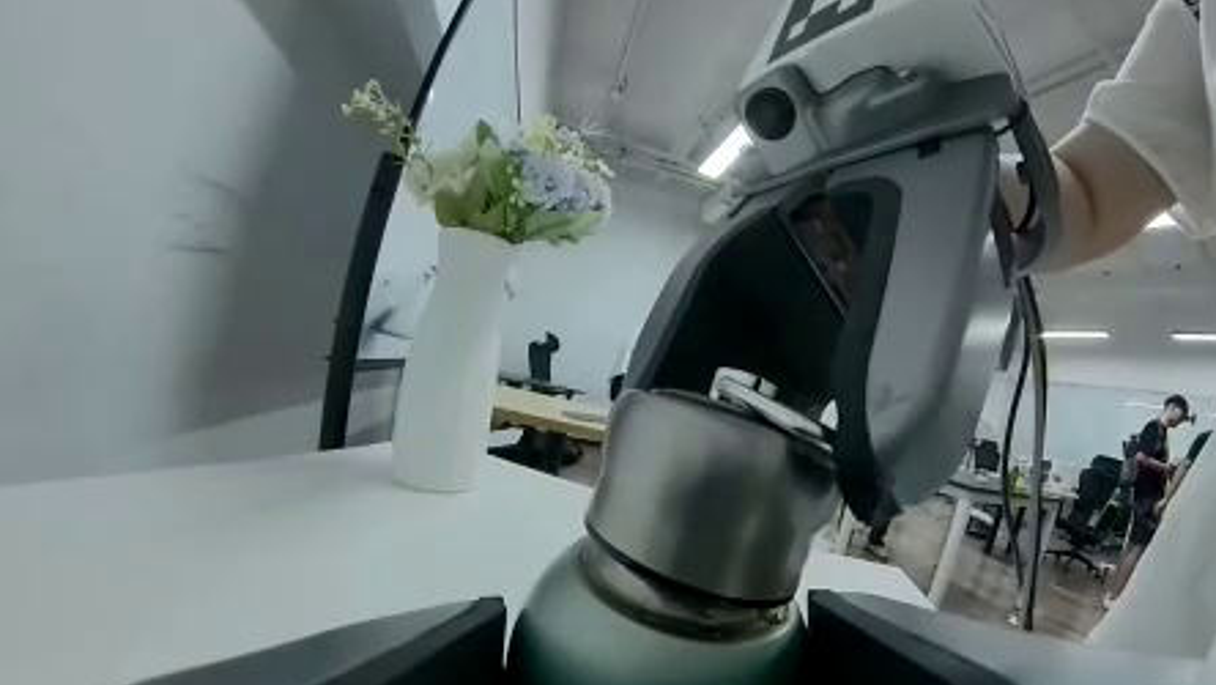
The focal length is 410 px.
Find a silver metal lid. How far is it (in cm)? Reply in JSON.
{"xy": [713, 500], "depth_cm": 8.5}
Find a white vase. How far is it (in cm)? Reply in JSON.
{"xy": [445, 390], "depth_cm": 34.6}
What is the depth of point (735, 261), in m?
0.140
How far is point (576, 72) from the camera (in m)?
2.850
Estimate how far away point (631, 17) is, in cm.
222.6
